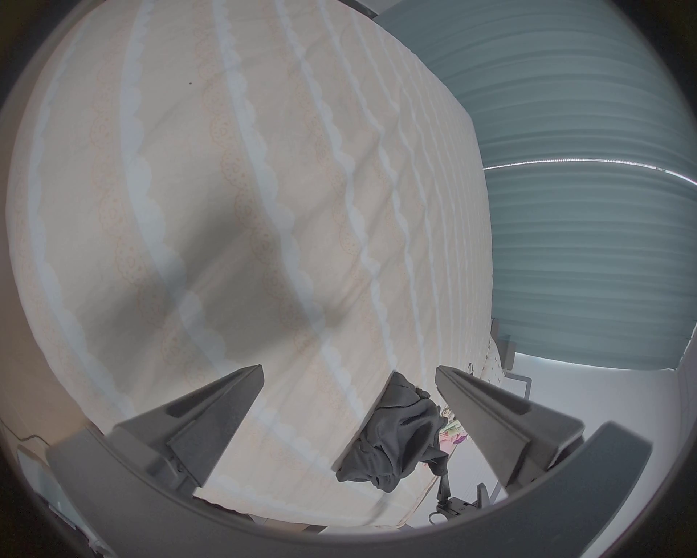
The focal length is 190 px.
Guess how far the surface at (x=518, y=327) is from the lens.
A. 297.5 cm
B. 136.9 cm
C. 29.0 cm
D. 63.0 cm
B
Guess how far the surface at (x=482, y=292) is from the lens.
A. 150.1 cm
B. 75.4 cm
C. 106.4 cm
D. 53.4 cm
B
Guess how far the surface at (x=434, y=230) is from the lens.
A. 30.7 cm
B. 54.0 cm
A
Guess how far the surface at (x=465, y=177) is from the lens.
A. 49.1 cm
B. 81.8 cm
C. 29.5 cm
A
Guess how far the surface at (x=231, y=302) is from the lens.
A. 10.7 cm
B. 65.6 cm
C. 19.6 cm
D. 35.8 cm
A
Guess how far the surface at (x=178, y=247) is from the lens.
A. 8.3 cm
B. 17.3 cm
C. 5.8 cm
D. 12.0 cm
A
